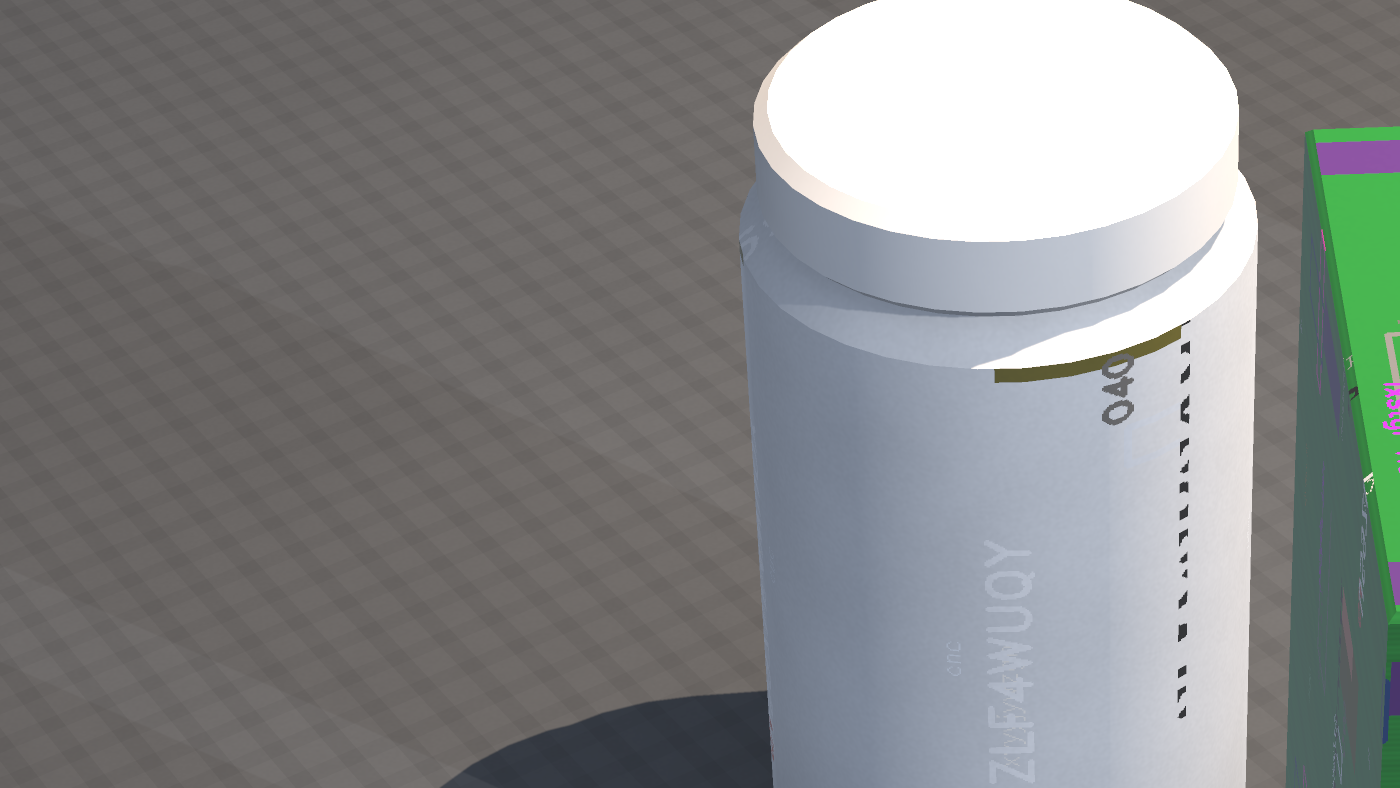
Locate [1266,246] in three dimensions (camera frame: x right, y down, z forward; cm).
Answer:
(10.3, -2.7, 76.8)

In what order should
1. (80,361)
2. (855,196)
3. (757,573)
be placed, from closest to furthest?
(855,196) < (757,573) < (80,361)

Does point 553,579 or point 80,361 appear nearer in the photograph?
point 553,579

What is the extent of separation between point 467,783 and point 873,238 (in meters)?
0.148

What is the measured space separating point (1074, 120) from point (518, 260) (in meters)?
0.231

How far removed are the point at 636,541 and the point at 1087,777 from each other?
13.3 cm

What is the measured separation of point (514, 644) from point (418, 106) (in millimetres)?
170

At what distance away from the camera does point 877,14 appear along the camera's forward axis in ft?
1.932

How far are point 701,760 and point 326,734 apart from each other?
6.0 centimetres

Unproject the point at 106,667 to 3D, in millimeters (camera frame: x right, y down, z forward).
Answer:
(-96, 44, 688)

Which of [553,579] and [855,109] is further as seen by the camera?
[553,579]

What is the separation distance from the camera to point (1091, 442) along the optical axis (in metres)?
0.561

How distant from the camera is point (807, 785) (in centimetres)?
61.6

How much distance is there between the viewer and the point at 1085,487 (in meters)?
0.565

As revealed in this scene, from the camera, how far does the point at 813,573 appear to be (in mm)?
589

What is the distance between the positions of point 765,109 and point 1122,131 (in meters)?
0.048

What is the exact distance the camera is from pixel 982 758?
1.941 ft

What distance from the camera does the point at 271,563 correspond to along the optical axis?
70.8 centimetres

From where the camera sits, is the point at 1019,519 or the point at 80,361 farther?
the point at 80,361

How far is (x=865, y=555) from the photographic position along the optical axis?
57.8 cm

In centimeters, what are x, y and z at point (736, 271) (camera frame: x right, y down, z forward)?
(0.7, -2.2, 77.1)

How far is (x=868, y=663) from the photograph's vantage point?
1.934ft

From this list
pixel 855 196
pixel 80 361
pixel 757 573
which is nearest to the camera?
pixel 855 196
